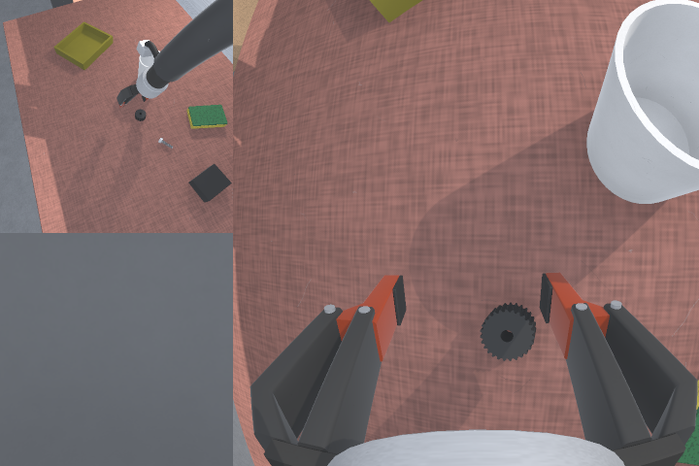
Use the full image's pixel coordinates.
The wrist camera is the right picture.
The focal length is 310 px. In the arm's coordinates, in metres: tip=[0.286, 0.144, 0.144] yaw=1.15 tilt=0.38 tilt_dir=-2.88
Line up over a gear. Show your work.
Gear: pixel (505, 340)
Going straight down, the gripper lands at: (491, 279)
Gap right in the image ≈ 0.011 m
Gap up in the image ≈ -0.036 m
Image right, in the arm's axes = (cos(yaw), sin(yaw)) = (cos(1.15), sin(1.15)) = (0.408, 0.913)
Image up, in the arm's axes = (-sin(yaw), cos(yaw)) = (-0.913, 0.408)
Move = gap right × image right + gap up × image up = 0.011 × (0.408, 0.913) + (-0.036) × (-0.913, 0.408) = (0.037, -0.005) m
Target = tip + move = (0.286, 0.144) + (0.037, -0.005) = (0.323, 0.139) m
Distance to move = √(0.037² + (-0.005)²) = 0.037 m
Lined up to begin with (within 0.02 m)? 0.037 ≥ 0.02, so no
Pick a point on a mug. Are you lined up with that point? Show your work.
Mug: pixel (686, 102)
Going straight down, the gripper lands at: (491, 279)
Gap right in the image ≈ 0.129 m
Gap up in the image ≈ 0.106 m
Image right, in the arm's axes = (cos(yaw), sin(yaw)) = (cos(1.15), sin(1.15)) = (0.408, 0.913)
Image up, in the arm's axes = (-sin(yaw), cos(yaw)) = (-0.913, 0.408)
Move = gap right × image right + gap up × image up = 0.129 × (0.408, 0.913) + 0.106 × (-0.913, 0.408) = (-0.044, 0.161) m
Target = tip + move = (0.286, 0.144) + (-0.044, 0.161) = (0.242, 0.305) m
Distance to move = √((-0.044)² + 0.161²) = 0.167 m
Lined up (within 0.02 m)? 0.167 ≥ 0.02, so no
